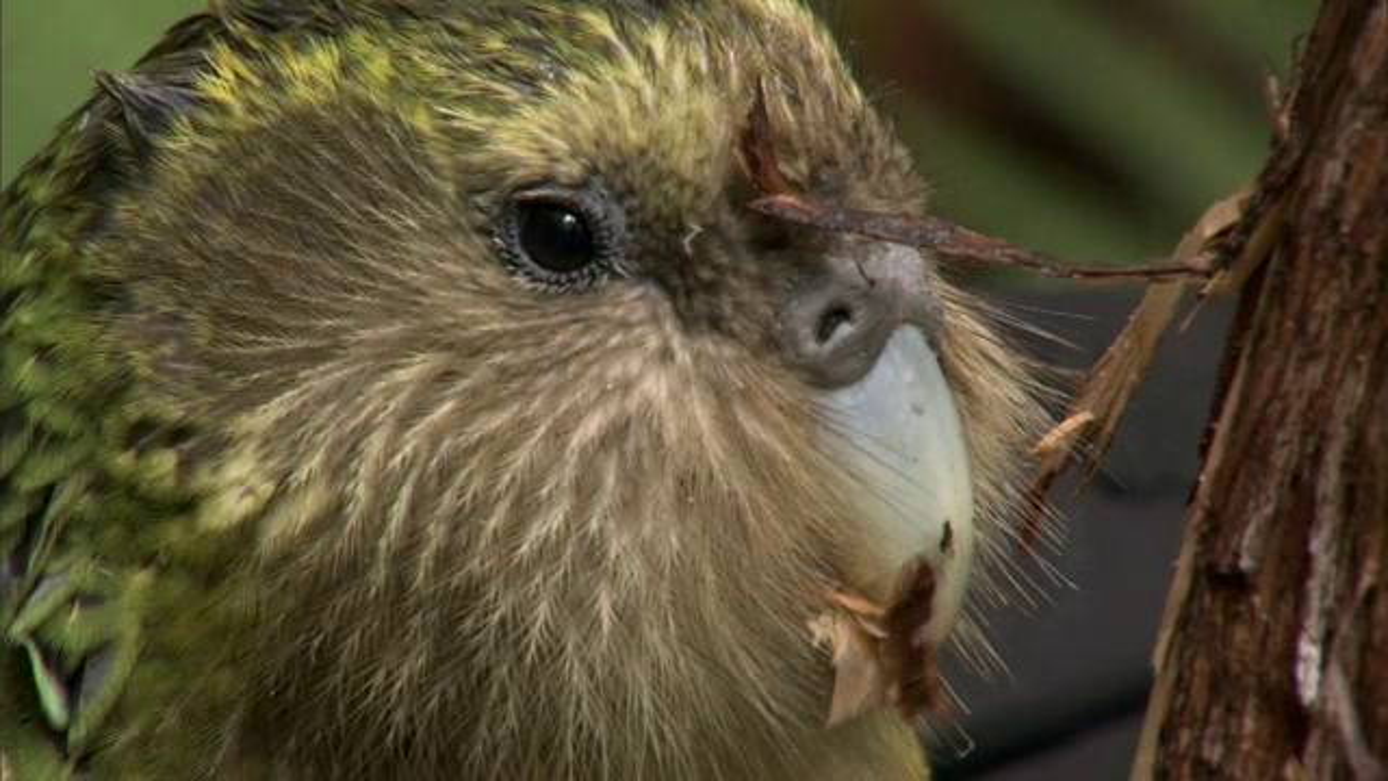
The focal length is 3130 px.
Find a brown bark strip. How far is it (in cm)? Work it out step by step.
Position in the image: (924, 226)
Edge pixels: (742, 165), (1211, 274)
Size in pixels = √((1211 − 742)² + (274 − 165)²) = 481 px
Physical size ≈ 6.0 cm
Distance from the camera = focal length × physical size / size in pixels = 3130 × 6.0 / 481 = 39.0 cm
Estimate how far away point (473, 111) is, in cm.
42.1
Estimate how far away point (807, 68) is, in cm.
44.4
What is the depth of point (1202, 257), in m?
0.35
